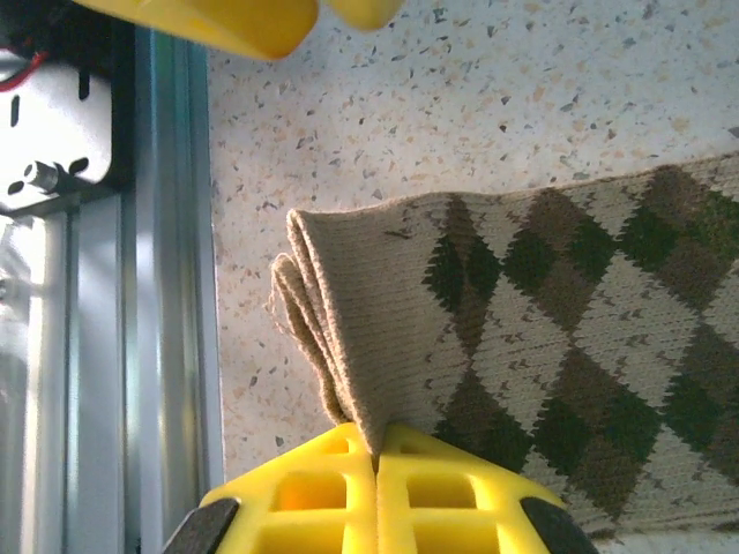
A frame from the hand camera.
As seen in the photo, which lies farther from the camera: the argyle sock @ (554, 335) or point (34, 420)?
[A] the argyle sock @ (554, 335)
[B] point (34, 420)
[B] point (34, 420)

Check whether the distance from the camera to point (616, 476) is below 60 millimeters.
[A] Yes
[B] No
[B] No

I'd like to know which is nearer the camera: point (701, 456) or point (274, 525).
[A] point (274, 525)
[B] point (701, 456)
[A] point (274, 525)

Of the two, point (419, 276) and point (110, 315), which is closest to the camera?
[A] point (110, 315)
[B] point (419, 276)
[B] point (419, 276)

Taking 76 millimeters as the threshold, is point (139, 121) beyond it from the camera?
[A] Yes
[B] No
[A] Yes

